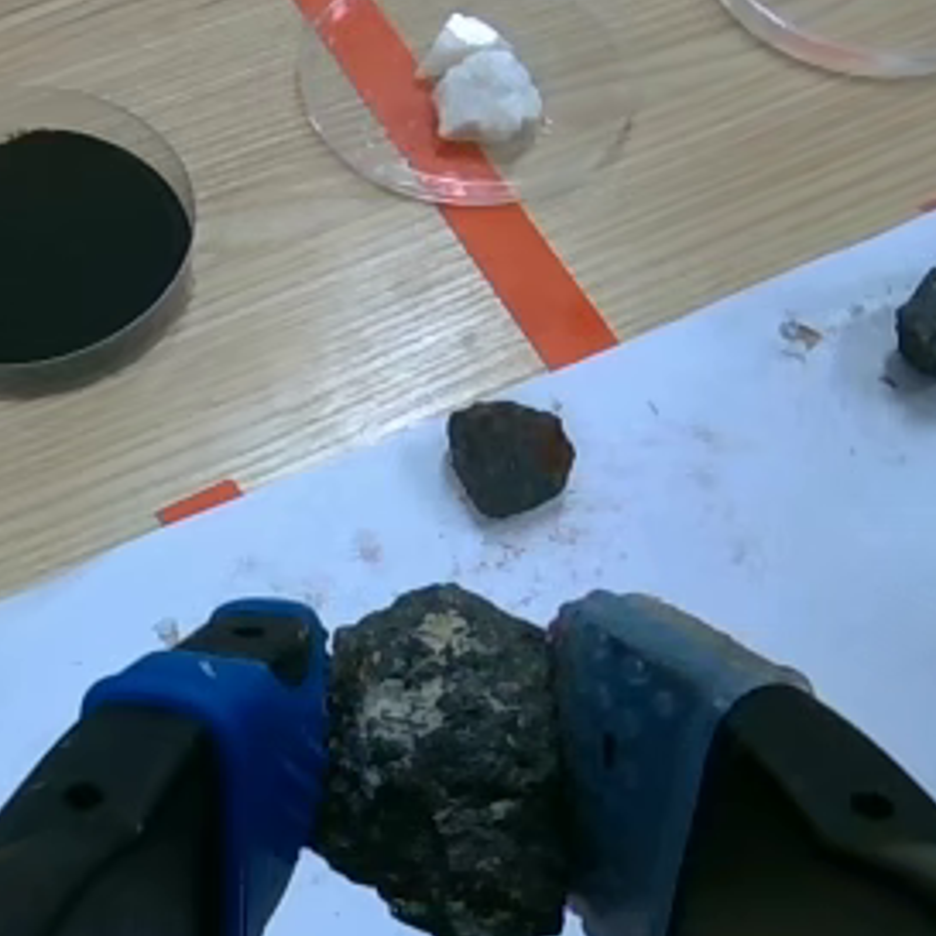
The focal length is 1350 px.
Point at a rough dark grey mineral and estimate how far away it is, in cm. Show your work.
Position in the image: (444, 817)
Edges: (330, 766), (560, 766)
Size in the image = 560 - 330 = 230 px
Actual size ~ 2.4 cm
Distance = focal length * actual size / size in the image = 1350 * 2.4 / 230 = 14.1 cm
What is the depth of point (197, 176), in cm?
34.1
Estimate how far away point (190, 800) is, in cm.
11.4
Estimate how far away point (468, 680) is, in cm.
14.2
